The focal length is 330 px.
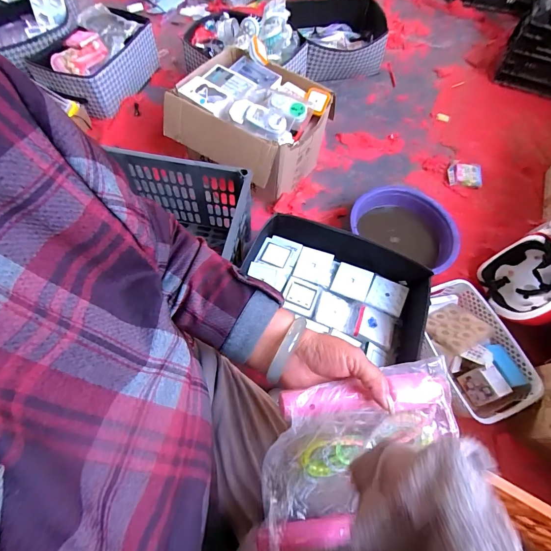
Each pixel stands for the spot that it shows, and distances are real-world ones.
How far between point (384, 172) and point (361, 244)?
0.417 meters

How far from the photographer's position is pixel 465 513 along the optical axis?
0.194 meters

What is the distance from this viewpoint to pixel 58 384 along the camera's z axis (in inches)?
6.74

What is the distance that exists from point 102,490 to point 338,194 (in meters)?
1.037

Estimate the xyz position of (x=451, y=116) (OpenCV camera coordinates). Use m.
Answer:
(0.705, -0.643, 1.314)

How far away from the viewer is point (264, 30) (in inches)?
44.82

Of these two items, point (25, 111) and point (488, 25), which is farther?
point (488, 25)

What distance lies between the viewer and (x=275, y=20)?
44.12 inches

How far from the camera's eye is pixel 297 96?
2.929 ft

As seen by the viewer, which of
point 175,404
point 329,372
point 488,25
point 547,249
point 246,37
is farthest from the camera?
point 488,25

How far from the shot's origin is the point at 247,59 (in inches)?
36.70

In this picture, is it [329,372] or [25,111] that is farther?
[329,372]

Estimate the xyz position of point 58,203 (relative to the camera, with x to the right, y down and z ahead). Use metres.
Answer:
(-0.116, -0.039, 0.166)

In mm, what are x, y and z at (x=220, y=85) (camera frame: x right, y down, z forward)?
(-157, -542, 892)

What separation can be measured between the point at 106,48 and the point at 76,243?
58.43 inches

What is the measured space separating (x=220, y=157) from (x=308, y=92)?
309 millimetres

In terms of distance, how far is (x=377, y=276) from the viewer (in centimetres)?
84.9

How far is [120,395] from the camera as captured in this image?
20.2 cm

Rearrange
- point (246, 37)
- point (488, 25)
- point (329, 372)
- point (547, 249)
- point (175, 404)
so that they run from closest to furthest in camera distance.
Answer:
point (175, 404)
point (329, 372)
point (547, 249)
point (246, 37)
point (488, 25)

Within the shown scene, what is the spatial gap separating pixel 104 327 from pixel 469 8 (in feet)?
8.013

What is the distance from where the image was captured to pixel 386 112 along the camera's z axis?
1288mm

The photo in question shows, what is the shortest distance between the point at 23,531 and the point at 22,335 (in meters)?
0.088

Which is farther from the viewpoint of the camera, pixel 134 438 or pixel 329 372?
pixel 329 372
